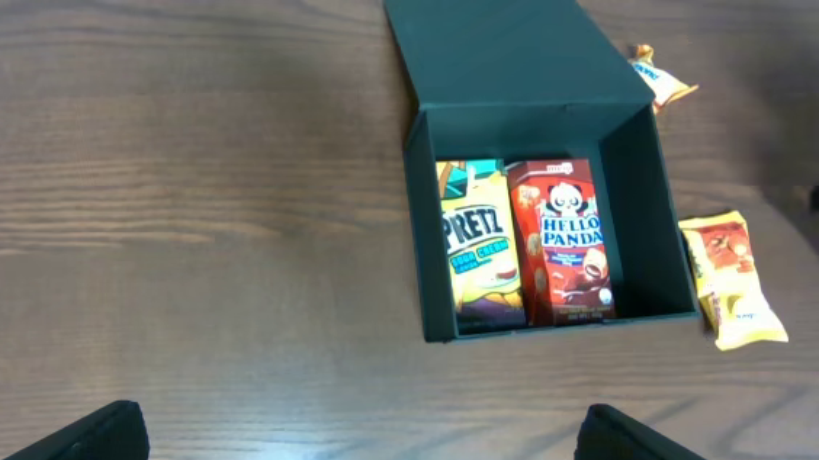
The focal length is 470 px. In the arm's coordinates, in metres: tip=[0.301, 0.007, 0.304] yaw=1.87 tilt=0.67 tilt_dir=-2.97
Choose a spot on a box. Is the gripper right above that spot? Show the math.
Box: at (533, 93)
Where the gripper would land: (319, 377)
Error right in the picture ≈ 0.168 m
Error up in the picture ≈ 0.228 m
Picture right, in the arm's axes = (cos(yaw), sin(yaw)) = (cos(1.87), sin(1.87)) = (-0.295, 0.956)
Picture up, in the arm's axes = (-sin(yaw), cos(yaw)) = (-0.956, -0.295)
Move = error right · picture right + error up · picture up = 0.168 · (-0.295, 0.956) + 0.228 · (-0.956, -0.295) = (-0.268, 0.093) m
Target = tip + move = (0.301, 0.007) + (-0.268, 0.093) = (0.033, 0.100) m
Distance to move = √((-0.268)² + 0.093²) = 0.284 m
Lined up (within 0.02 m)? 0.284 ≥ 0.02, so no
